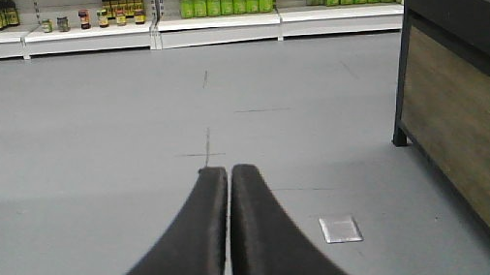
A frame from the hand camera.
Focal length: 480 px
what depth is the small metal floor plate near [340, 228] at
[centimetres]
About 154.1 cm from the camera.
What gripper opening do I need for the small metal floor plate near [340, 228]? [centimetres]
Approximately 11.1 cm.
